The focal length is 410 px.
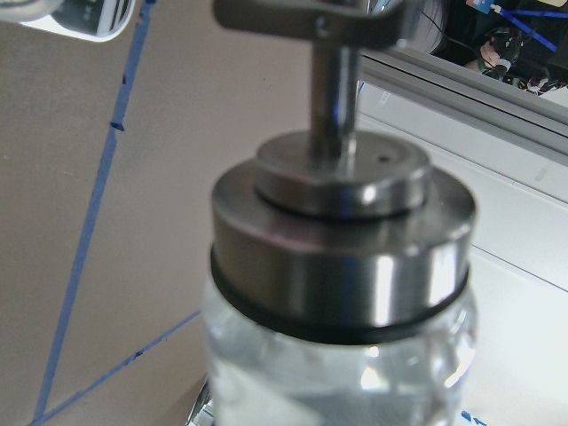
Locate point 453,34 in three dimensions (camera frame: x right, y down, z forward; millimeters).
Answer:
(594, -628, 1450)

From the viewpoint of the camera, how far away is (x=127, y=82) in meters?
0.255

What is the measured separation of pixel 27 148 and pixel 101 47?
0.068 meters

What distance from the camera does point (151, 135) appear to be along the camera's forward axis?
300 millimetres

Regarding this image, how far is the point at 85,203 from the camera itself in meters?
0.273

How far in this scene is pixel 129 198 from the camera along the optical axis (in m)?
0.313

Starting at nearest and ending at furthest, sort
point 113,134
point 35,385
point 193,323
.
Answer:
1. point 113,134
2. point 35,385
3. point 193,323

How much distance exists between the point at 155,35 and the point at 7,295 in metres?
0.185

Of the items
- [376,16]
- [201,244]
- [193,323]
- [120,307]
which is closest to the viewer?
[376,16]

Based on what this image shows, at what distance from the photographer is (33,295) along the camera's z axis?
0.269 m

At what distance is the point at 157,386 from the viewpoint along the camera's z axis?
571 mm

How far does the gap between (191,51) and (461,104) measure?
14.61 inches

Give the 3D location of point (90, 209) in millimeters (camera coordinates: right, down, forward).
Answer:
(-132, -1, 280)

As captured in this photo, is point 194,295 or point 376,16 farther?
point 194,295

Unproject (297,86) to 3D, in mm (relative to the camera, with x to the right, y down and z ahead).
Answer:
(16, -155, 509)

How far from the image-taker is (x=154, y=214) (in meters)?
0.355

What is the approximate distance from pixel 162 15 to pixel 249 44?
11.9 centimetres

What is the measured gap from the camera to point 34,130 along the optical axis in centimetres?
21.2

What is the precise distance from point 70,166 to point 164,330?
0.304 meters

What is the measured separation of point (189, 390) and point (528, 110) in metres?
0.689

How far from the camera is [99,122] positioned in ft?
0.821

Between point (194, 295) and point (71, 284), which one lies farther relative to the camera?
point (194, 295)

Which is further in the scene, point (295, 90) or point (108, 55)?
point (295, 90)
